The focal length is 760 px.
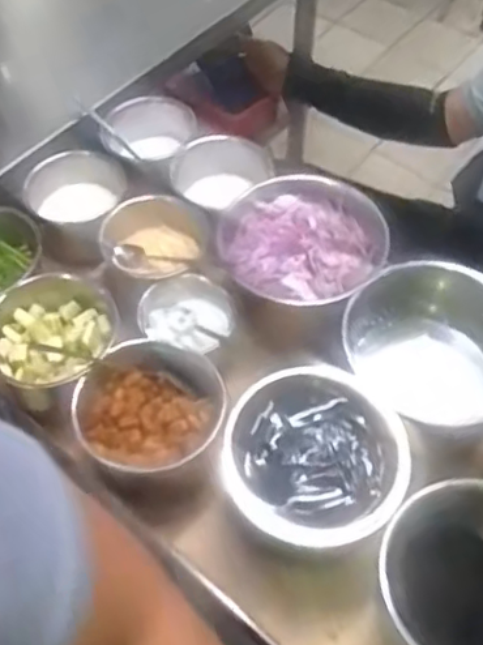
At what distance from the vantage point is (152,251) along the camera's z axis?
0.888 m

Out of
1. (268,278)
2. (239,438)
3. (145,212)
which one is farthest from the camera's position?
(145,212)

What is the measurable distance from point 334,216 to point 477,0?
81.11 inches

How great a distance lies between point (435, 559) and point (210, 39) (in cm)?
75.6

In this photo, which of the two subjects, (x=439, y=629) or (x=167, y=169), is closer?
(x=439, y=629)

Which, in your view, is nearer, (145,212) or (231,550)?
(231,550)

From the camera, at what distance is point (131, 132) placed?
0.988 m

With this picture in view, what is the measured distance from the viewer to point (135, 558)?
0.391m

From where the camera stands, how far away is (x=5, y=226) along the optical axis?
2.835ft

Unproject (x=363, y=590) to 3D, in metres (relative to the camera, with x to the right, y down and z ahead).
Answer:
(0.108, 0.239, 0.709)

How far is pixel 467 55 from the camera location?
7.711 feet

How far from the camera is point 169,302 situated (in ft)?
2.730

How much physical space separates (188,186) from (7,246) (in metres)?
0.236

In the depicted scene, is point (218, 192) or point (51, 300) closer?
point (51, 300)

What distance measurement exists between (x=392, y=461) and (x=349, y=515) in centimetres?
5.9

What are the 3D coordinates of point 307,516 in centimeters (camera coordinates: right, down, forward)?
(5.6, 16.5, 66.9)

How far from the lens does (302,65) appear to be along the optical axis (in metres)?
1.374

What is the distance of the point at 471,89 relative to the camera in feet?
4.210

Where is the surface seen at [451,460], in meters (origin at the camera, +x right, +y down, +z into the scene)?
(0.210, 0.137, 0.788)

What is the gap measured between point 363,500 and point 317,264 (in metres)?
0.264

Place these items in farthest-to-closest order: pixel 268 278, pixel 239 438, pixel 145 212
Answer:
pixel 145 212 > pixel 268 278 > pixel 239 438

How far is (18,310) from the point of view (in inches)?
31.54

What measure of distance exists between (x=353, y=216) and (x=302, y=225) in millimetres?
76
